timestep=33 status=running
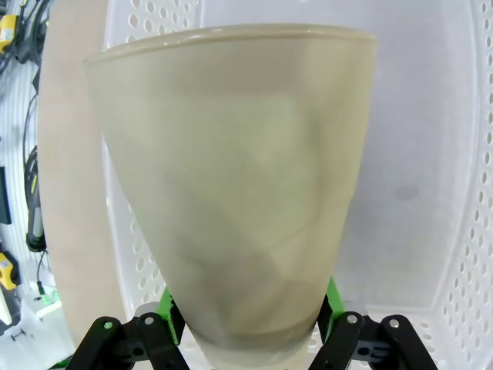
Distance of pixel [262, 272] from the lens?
About 0.074 meters.
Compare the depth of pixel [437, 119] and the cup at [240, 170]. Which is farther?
My answer is pixel [437, 119].
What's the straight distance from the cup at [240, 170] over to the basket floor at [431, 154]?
~0.147 meters
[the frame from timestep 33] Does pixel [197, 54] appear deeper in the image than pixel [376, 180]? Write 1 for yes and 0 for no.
0
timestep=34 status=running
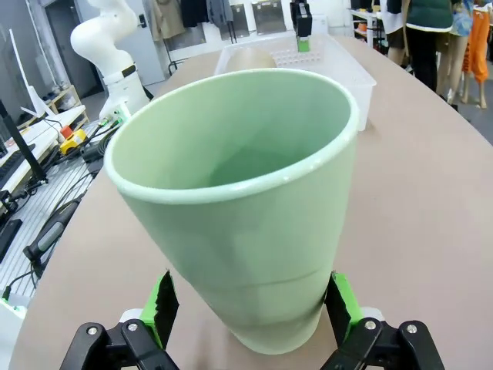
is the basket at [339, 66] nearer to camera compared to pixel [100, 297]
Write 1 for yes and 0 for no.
0
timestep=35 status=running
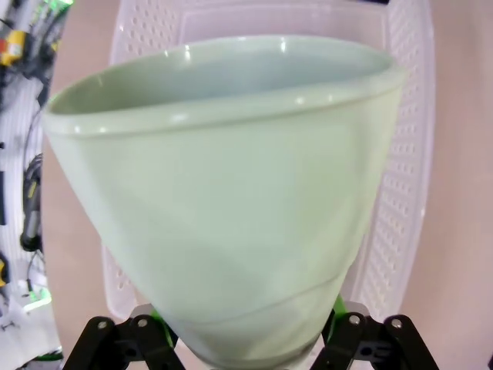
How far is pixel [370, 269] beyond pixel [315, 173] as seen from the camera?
Close to 0.166 meters.
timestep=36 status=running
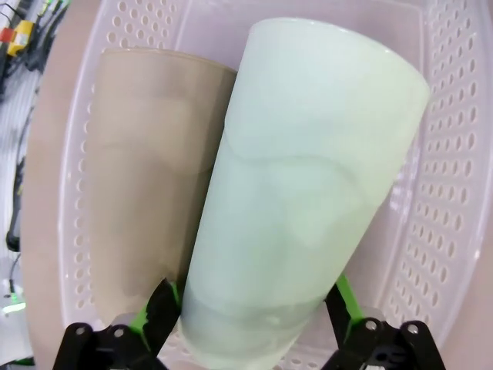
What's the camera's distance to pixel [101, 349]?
0.076 meters or so.
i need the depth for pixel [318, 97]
It's 0.073 meters away.
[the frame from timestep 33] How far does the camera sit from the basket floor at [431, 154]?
0.145 meters from the camera.
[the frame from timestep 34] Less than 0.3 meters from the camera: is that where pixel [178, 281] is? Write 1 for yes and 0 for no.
1
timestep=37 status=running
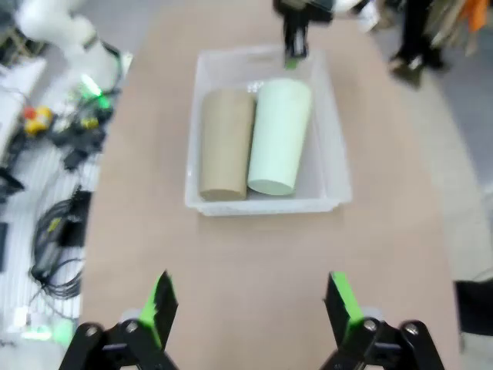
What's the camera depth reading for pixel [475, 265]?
The depth is 1.123 meters.
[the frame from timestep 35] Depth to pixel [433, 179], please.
Looks like 0.196 meters.
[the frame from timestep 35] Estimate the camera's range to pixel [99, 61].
It's 0.264 meters away.
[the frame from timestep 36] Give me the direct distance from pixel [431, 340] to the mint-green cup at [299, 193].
approx 0.068 meters
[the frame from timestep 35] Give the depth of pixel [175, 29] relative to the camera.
The camera is 0.230 meters from pixel [175, 29].
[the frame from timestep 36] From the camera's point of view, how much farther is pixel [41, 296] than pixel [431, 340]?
Pixel [41, 296] sits 0.190 meters further back.
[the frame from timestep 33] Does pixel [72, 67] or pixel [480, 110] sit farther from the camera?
Pixel [72, 67] is further away.
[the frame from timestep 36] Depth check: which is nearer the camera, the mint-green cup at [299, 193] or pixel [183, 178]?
It looks like the mint-green cup at [299, 193] is nearer.
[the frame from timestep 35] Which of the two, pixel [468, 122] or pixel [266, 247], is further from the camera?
Pixel [468, 122] is farther.
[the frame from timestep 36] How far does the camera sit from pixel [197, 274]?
That's 0.112 meters.
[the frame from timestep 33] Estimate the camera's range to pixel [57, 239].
Looks like 0.258 meters.
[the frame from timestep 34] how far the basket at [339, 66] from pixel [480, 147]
About 0.265 meters, straight-line.
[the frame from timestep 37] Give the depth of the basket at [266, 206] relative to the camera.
That's 0.352 meters.
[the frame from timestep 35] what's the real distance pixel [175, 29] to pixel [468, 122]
It's about 0.280 meters.
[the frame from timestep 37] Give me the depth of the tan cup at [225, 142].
Maybe 0.365 meters.
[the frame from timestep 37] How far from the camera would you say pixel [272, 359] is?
That's 0.325 meters.
